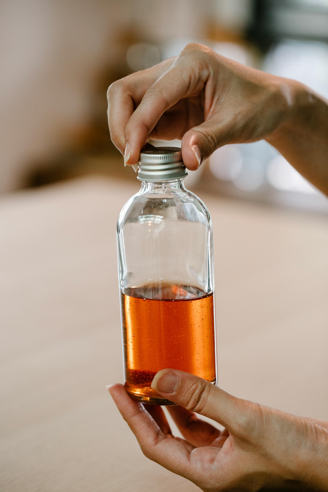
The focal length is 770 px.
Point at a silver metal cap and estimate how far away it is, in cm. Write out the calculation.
Pixel: (161, 164)
Edge pixels: (138, 165), (183, 163)
Apparent span = √((183 - 138)² + (165 - 163)²) = 45 px
Physical span ≈ 2.4 cm
Distance = focal length · physical span / apparent span = 770 · 2.4 / 45 = 41.1 cm
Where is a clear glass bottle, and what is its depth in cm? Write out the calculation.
Pixel: (166, 278)
Edge pixels: (164, 148), (168, 404)
Apparent span = √((168 - 164)² + (404 - 148)²) = 256 px
Physical span ≈ 14.8 cm
Distance = focal length · physical span / apparent span = 770 · 14.8 / 256 = 44.5 cm
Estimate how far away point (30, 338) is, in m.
0.585
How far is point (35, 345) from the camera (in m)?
0.575
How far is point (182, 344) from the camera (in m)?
0.420
